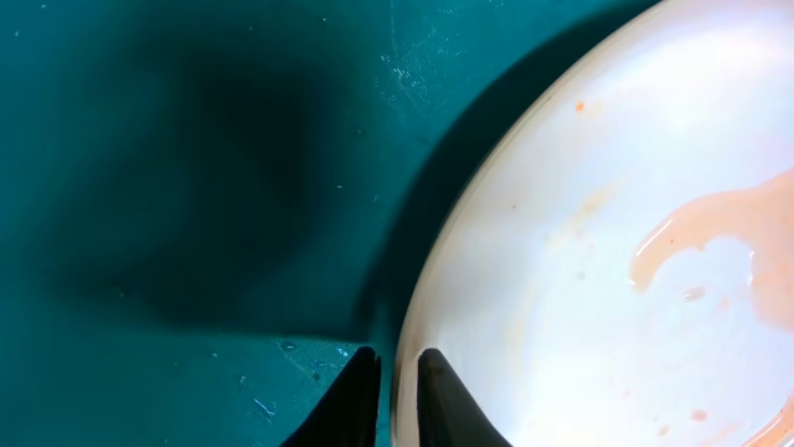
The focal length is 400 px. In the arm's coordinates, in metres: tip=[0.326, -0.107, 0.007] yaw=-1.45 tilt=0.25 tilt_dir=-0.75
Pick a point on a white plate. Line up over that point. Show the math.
White plate: pixel (599, 360)
Spot straight below the gripper: (388, 344)
Gap right in the picture ≈ 0.062 m
Gap up in the picture ≈ -0.012 m
Picture right, in the arm's axes = (cos(yaw), sin(yaw)) = (cos(-1.45), sin(-1.45)) = (0.121, -0.993)
Picture up, in the arm's axes = (-sin(yaw), cos(yaw)) = (0.993, 0.121)
Move = gap right * picture right + gap up * picture up = 0.062 * (0.121, -0.993) + (-0.012) * (0.993, 0.121) = (-0.004, -0.063) m
New position = tip + move = (0.326, -0.107) + (-0.004, -0.063) = (0.322, -0.170) m
Length of the move = sqrt((-0.004)^2 + (-0.063)^2) = 0.063 m
Lined up to begin with (within 0.02 m)? 0.063 >= 0.02, so no
